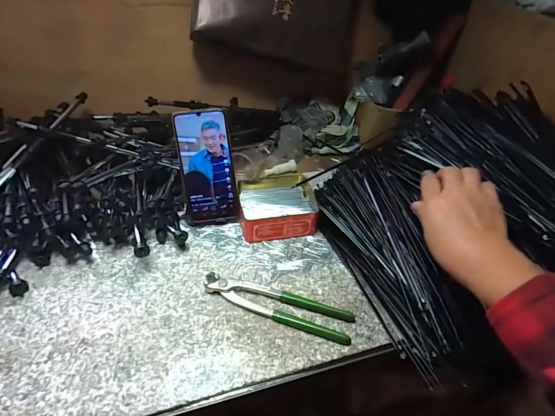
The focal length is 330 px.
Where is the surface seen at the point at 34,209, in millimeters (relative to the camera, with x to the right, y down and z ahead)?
(-356, 2, 483)

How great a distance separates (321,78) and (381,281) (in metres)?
0.531

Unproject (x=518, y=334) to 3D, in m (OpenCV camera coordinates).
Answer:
(0.201, 0.106, 0.276)

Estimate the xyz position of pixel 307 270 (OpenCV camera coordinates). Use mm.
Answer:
(45, 93, 490)

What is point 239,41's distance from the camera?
0.590 m

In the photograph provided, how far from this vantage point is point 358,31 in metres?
0.749

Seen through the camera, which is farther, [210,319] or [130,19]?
[130,19]

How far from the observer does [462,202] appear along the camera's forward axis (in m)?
0.341

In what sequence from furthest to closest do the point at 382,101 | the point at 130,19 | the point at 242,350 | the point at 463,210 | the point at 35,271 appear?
the point at 382,101 > the point at 130,19 > the point at 35,271 > the point at 242,350 > the point at 463,210

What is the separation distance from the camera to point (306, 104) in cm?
83.0

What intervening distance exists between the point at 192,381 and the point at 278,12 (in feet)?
1.964

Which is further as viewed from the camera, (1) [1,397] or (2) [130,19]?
(2) [130,19]

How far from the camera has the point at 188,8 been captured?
0.648 metres

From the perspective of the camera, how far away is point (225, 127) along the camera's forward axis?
48.6cm

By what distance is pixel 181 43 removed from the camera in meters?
0.683

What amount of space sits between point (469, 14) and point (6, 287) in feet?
3.220

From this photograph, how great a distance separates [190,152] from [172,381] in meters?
0.303

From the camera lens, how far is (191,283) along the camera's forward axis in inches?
18.19

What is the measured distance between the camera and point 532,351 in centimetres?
26.8

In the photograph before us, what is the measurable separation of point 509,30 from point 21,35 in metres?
0.945

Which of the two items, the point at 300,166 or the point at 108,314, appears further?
the point at 300,166

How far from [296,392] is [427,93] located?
83.5 centimetres

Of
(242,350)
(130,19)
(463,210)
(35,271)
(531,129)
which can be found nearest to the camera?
(463,210)
